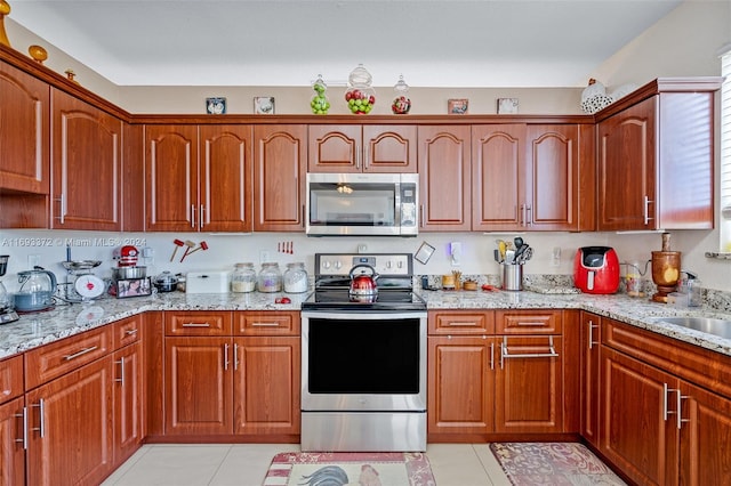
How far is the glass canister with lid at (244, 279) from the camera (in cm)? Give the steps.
Edges: (243, 262), (243, 293)
Physical size ≈ 23.3 cm
Size in the image = 293 - 262 = 31 px
Focal length ≈ 360 px
Depth = focal length * physical size / size in the image = 360 * 23.3 / 31 = 270.6 cm
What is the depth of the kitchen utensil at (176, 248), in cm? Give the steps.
Edges: (177, 239), (172, 262)
Physical size ≈ 18.9 cm
Size in the image = sqrt((177 - 172)^2 + (262 - 239)^2) = 24 px
Depth = focal length * physical size / size in the image = 360 * 18.9 / 24 = 283.5 cm
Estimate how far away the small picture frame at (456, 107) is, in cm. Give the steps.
Edges: (447, 106), (468, 106)
Physical size ≈ 17.4 cm
Size in the image = 468 - 447 = 21 px
Depth = focal length * physical size / size in the image = 360 * 17.4 / 21 = 298.3 cm
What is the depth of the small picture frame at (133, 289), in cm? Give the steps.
Edges: (115, 290), (152, 286)
Physical size ≈ 25.5 cm
Size in the image = sqrt((152 - 115)^2 + (290 - 286)^2) = 37 px
Depth = focal length * physical size / size in the image = 360 * 25.5 / 37 = 248.1 cm
